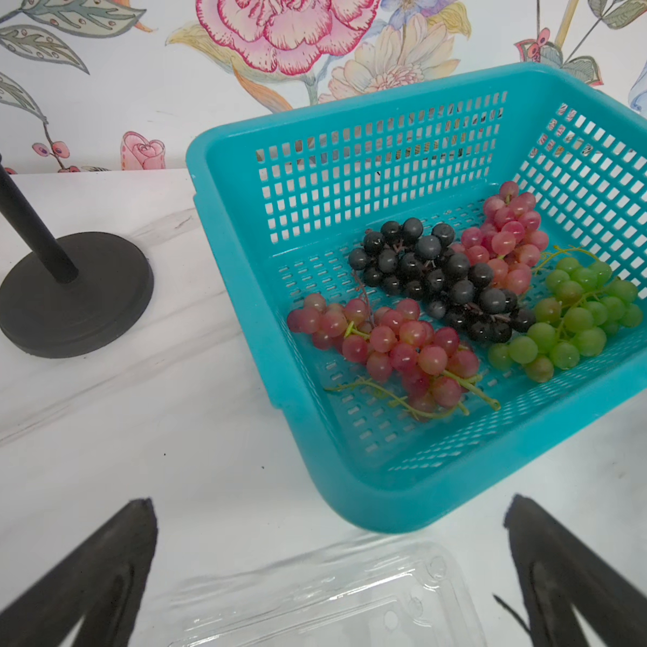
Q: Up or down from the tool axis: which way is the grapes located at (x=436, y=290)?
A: Go down.
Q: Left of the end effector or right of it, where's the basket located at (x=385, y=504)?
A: Confirmed: right.
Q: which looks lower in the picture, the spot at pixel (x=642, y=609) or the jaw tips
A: In the picture, the spot at pixel (x=642, y=609) appears lower than the jaw tips.
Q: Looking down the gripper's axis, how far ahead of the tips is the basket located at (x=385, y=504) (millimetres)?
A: Looks like 27 mm.
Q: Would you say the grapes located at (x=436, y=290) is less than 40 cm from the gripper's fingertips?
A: Yes.
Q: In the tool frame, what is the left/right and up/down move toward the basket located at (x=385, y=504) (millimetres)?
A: Go 19 mm right and 30 mm down.
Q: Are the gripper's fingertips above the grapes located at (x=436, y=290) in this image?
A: No.
